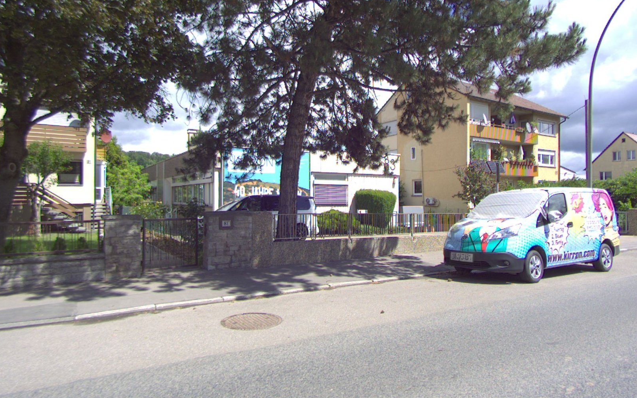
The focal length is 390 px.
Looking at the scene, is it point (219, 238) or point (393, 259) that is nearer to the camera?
point (219, 238)

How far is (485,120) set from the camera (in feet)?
105

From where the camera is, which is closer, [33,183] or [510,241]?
[510,241]

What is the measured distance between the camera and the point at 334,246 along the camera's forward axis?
9682mm

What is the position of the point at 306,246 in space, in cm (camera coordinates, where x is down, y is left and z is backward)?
(107, 29, -916)

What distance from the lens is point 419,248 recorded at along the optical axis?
11242 mm

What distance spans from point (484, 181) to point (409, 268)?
71.4ft

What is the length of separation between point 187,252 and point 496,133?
29.4 meters

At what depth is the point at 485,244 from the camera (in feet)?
24.6

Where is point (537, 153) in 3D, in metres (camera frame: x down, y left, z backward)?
(-4.05, -20.08, -36.52)

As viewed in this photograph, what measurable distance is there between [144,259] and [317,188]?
46.7 ft

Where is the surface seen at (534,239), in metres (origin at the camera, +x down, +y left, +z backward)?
(0.74, -4.15, -7.70)

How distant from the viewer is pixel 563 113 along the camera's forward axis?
37.5 meters

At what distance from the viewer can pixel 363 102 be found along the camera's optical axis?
11.6 meters

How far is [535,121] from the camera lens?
129ft

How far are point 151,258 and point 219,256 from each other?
88.6 inches

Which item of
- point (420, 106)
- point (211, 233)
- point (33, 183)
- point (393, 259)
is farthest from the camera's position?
point (33, 183)

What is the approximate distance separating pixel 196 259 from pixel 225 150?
4193 millimetres

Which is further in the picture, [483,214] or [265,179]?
[265,179]

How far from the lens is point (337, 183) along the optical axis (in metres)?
23.4

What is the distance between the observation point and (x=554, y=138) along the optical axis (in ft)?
124

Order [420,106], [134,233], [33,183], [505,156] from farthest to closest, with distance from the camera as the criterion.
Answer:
[505,156], [33,183], [420,106], [134,233]

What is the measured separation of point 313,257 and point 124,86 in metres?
5.56
